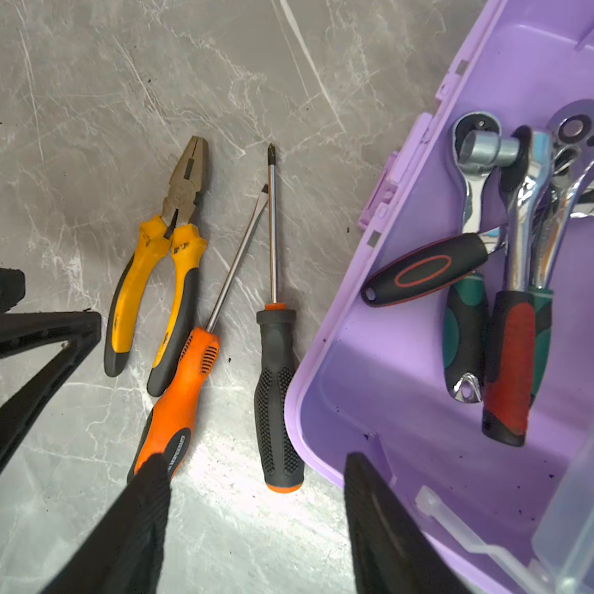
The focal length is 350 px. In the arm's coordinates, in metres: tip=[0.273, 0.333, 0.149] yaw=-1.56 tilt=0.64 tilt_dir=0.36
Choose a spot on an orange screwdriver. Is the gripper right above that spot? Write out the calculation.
Orange screwdriver: at (168, 435)
Going straight down, the gripper lands at: (287, 411)
Offset right in the picture ≈ -0.079 m
Offset up in the picture ≈ -0.027 m
Picture right, in the arm's axes = (cos(yaw), sin(yaw)) = (cos(-1.56), sin(-1.56)) = (0.011, -1.000)
Picture up, in the arm's axes = (-sin(yaw), cos(yaw)) = (1.000, 0.011)
Move = offset right × picture right + offset up × picture up = -0.079 × (0.011, -1.000) + (-0.027) × (1.000, 0.011) = (-0.028, 0.079) m
New position = tip + move = (0.273, 0.333) + (-0.028, 0.079) = (0.245, 0.412) m
Distance to move = √((-0.028)² + 0.079²) = 0.084 m
Lined up (within 0.02 m)? 0.084 ≥ 0.02, so no
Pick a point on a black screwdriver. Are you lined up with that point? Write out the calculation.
Black screwdriver: at (276, 319)
Going straight down, the gripper lands at: (287, 411)
Offset right in the picture ≈ -0.014 m
Offset up in the picture ≈ 0.037 m
Picture right, in the arm's axes = (cos(yaw), sin(yaw)) = (cos(-1.56), sin(-1.56)) = (0.011, -1.000)
Picture up, in the arm's axes = (-sin(yaw), cos(yaw)) = (1.000, 0.011)
Move = offset right × picture right + offset up × picture up = -0.014 × (0.011, -1.000) + 0.037 × (1.000, 0.011) = (0.037, 0.014) m
New position = tip + move = (0.273, 0.333) + (0.037, 0.014) = (0.310, 0.347) m
Distance to move = √(0.037² + 0.014²) = 0.040 m
Lined up (within 0.02 m)? 0.040 ≥ 0.02, so no
